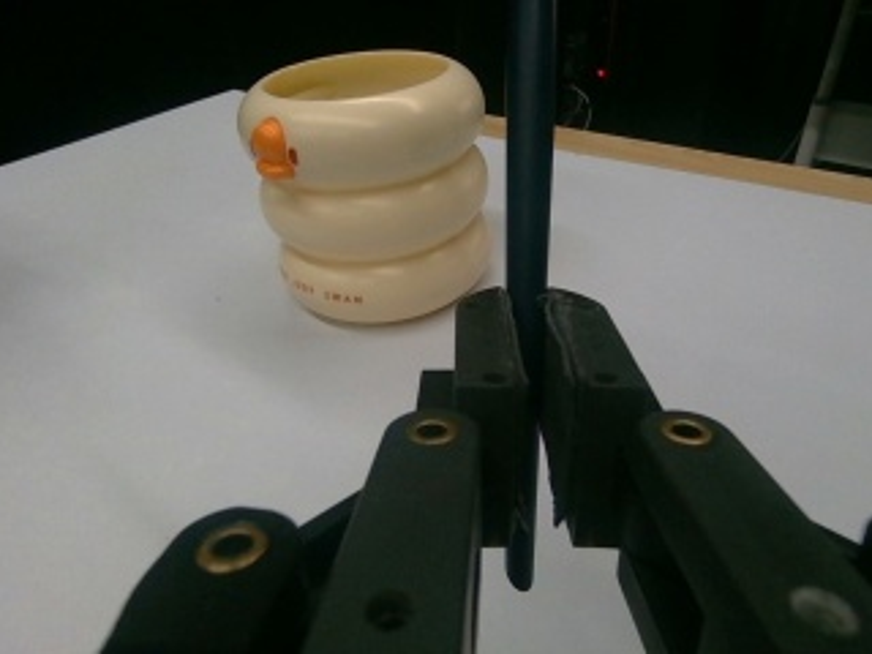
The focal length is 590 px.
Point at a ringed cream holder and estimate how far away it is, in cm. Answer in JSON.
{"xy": [361, 121], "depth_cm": 20.8}
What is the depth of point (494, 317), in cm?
8.7
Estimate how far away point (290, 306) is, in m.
0.286
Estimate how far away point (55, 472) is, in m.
0.209
